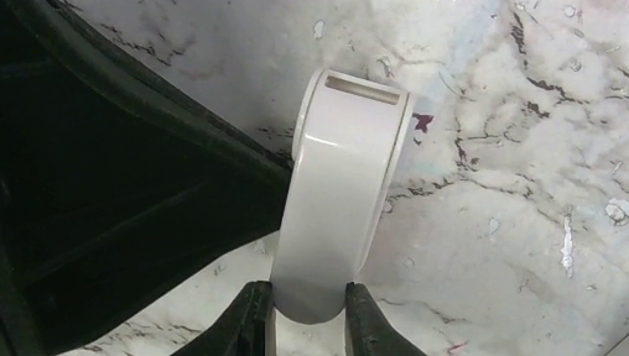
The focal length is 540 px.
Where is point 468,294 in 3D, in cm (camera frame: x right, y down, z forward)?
(5.0, 3.8, 16.8)

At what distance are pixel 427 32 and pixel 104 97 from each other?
0.282ft

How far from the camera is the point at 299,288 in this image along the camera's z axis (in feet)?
0.460

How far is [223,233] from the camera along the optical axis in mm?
141

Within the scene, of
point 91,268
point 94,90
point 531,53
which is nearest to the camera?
point 94,90

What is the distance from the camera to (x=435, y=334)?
17.6 cm

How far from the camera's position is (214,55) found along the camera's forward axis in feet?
0.525

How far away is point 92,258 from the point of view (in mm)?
120

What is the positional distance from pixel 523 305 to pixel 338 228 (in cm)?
7.4

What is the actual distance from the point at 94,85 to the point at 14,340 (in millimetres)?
55

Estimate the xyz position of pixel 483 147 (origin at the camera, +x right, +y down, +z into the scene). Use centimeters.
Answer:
(4.8, -0.8, 15.3)

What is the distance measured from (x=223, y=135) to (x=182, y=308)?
91mm

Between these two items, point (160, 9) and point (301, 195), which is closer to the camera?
point (301, 195)

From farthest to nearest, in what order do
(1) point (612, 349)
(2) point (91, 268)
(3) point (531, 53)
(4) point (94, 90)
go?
(1) point (612, 349), (3) point (531, 53), (2) point (91, 268), (4) point (94, 90)

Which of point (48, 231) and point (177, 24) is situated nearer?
point (48, 231)

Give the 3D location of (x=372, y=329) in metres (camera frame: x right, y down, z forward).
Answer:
(0.011, 0.029, 0.102)

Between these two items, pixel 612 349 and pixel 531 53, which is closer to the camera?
pixel 531 53

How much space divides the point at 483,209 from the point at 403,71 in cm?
4.7

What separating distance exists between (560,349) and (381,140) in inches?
3.92

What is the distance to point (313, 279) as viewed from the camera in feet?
0.456

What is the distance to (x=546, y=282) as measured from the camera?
0.161 m

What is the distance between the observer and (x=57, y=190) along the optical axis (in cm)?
10.6

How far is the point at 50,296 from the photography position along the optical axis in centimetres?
11.7
